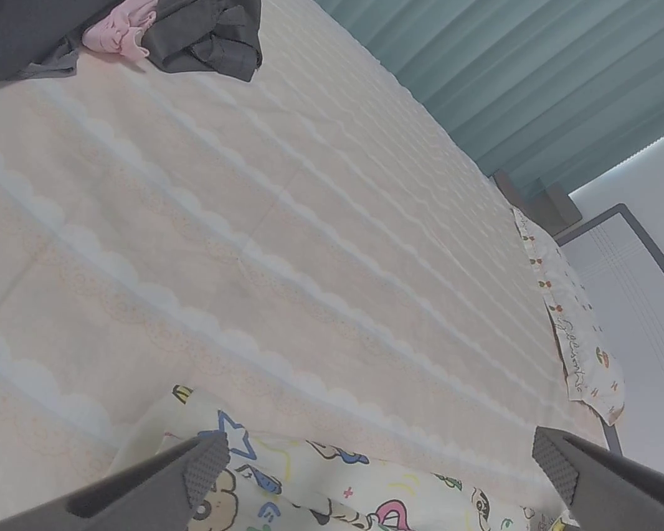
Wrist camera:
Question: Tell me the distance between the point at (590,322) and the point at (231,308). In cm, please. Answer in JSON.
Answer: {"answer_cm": 105.6}

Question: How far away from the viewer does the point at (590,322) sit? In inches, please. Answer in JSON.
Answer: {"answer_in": 31.4}

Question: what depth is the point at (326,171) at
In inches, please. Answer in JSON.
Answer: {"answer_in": 15.0}

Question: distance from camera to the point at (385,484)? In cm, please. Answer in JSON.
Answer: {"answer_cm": 20.0}

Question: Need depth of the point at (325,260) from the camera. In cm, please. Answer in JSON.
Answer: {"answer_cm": 29.6}

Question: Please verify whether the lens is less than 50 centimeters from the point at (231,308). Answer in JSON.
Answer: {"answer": true}

